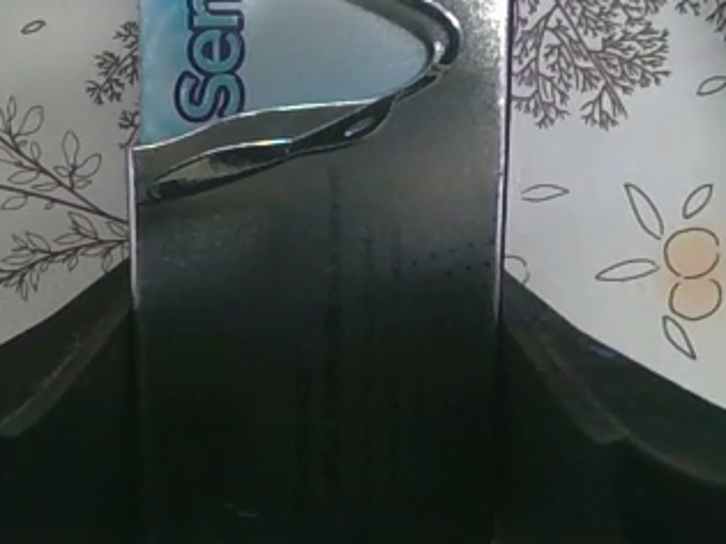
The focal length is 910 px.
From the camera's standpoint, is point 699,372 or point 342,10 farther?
point 699,372

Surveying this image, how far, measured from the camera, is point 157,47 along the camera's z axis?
0.351 ft

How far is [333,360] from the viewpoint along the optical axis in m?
0.117

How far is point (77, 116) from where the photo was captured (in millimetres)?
146

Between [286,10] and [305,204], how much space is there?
0.078 feet

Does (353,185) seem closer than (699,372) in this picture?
Yes

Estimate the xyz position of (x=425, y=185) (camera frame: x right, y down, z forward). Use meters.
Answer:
(0.008, -0.011, 0.112)

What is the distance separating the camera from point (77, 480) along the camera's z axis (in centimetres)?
9.8

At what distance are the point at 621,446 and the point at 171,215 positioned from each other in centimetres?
6.1

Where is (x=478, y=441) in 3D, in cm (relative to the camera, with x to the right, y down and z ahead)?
(1.5, 2.1, 12.0)

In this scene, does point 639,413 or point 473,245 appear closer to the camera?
point 639,413

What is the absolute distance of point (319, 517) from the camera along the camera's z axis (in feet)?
0.399

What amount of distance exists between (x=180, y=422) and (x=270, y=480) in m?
0.014

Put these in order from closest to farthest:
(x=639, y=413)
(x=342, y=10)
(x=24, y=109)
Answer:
(x=639, y=413), (x=342, y=10), (x=24, y=109)

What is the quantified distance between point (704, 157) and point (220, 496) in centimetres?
9.5

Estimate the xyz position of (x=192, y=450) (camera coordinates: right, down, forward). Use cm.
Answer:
(-2.2, 2.3, 11.9)

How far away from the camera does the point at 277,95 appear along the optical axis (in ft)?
0.357

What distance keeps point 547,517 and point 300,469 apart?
0.034 meters

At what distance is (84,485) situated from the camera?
10.1cm

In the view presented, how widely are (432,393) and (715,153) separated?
7.0 centimetres

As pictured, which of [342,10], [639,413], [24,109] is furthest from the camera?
[24,109]

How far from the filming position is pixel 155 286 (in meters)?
0.114

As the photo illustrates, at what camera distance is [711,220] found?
0.509 feet
